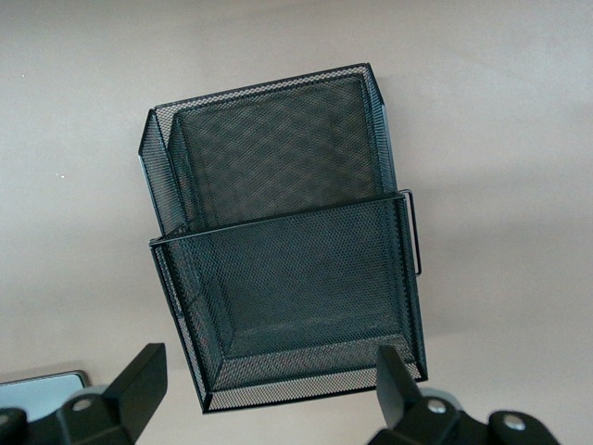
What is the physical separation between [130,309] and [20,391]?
23.3cm

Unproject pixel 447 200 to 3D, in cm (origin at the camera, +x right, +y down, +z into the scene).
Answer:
(19.9, -3.1, 47.9)

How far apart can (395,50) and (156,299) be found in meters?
0.471

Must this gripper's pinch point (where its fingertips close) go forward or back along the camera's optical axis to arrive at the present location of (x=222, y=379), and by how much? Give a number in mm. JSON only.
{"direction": "forward", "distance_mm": 264}

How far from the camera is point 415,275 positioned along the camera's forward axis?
35.7 centimetres

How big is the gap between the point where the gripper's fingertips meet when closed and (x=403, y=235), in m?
0.224

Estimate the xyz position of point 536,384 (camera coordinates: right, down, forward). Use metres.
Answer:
(0.360, 0.243, 0.537)

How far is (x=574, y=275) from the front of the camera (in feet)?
1.631

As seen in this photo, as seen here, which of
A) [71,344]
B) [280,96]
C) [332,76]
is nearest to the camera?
[332,76]

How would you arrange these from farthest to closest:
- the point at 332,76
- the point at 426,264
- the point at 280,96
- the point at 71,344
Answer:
the point at 71,344
the point at 426,264
the point at 280,96
the point at 332,76

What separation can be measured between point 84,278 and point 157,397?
1.504 feet

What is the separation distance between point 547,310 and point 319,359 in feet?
1.127

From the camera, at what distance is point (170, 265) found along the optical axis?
367 mm

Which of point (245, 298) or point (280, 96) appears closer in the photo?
point (280, 96)

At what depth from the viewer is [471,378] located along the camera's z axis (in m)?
0.539

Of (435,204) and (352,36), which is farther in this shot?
(435,204)

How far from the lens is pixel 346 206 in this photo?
0.334 meters

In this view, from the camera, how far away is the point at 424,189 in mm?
477

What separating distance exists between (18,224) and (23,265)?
0.202 ft

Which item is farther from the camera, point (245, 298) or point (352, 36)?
point (245, 298)

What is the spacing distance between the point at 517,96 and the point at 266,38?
32.4 centimetres

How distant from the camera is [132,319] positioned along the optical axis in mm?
533

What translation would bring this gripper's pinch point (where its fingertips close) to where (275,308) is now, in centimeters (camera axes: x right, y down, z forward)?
(-2.2, 6.1, 35.0)

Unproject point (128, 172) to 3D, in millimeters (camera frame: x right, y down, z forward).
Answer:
(-231, -69, 484)

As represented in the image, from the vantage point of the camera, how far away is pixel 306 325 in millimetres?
513

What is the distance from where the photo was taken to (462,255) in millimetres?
495

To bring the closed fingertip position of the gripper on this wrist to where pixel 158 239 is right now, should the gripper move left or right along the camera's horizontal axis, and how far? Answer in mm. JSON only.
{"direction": "left", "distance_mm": 127}
